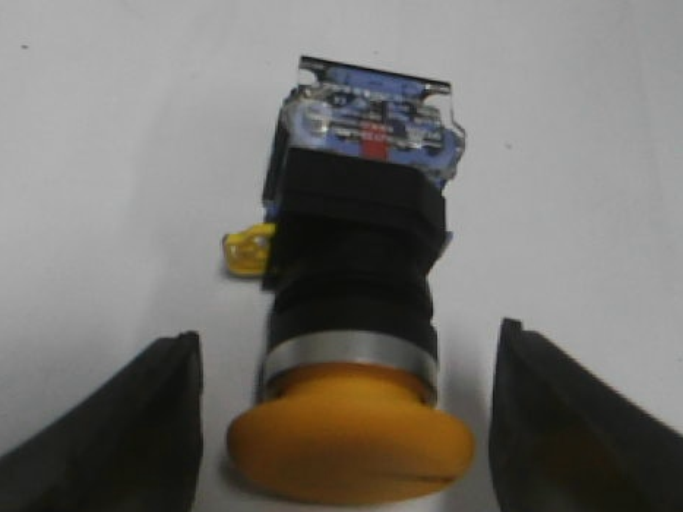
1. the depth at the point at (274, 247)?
0.134 m
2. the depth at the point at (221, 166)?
0.166 m
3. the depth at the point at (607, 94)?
0.201 m
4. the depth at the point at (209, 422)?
0.138 m
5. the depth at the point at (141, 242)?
0.152 m
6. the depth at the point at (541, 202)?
0.178 m
